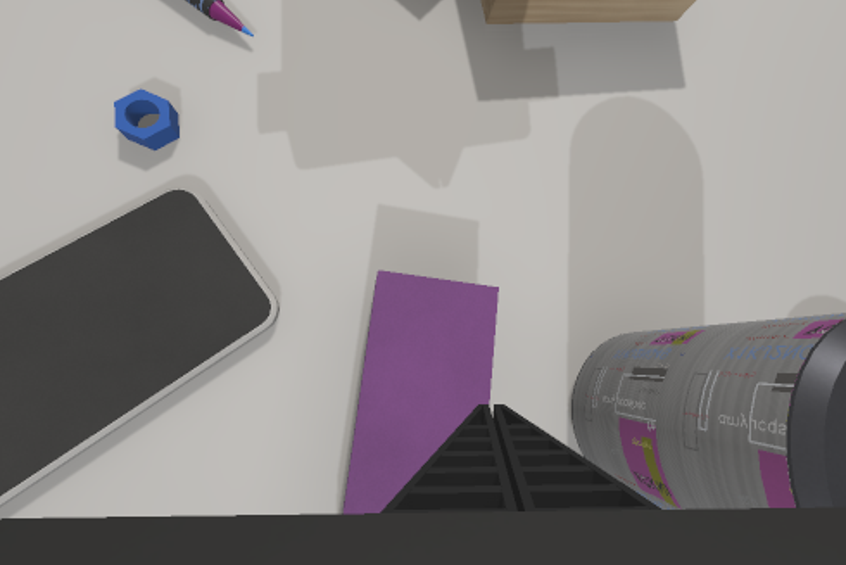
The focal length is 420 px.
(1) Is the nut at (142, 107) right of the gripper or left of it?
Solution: Easy: left.
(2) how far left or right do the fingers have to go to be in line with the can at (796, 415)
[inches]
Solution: Probably 2.7 inches to the right.
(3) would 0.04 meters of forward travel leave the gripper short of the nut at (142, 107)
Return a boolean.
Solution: True
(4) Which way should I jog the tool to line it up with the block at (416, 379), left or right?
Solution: I'd say left.
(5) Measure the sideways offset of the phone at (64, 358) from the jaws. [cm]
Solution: About 14.7 centimeters to the left, I think.
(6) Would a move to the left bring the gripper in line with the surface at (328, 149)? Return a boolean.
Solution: True
